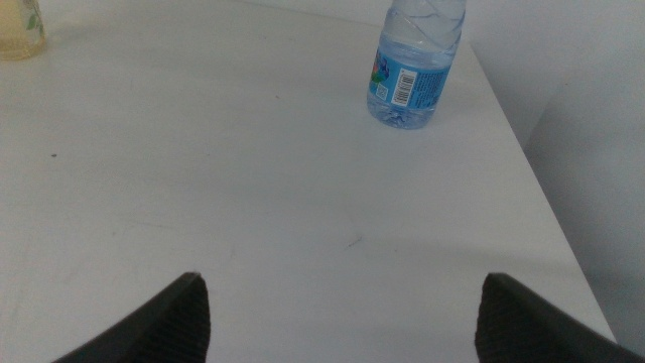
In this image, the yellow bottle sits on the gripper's left.
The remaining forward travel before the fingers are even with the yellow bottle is 12 inches.
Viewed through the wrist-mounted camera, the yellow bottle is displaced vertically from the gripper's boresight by 3 inches up.
